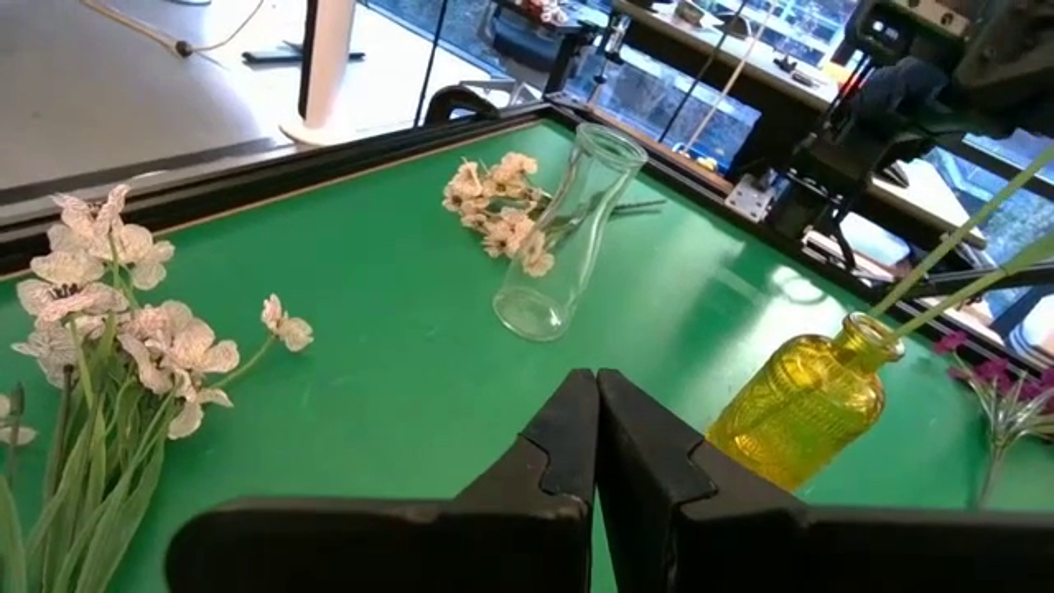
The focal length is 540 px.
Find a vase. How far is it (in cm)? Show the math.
Pixel: (550, 269)
Opposite edges: (520, 335), (615, 132)
Size in the image = √((615 − 520)² + (335 − 132)²) = 224 px
Physical size ≈ 14.7 cm
Depth = focal length × physical size / size in the image = 540 × 14.7 / 224 = 35.4 cm
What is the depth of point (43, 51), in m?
2.205
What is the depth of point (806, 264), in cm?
67.9
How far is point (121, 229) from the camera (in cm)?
26.1
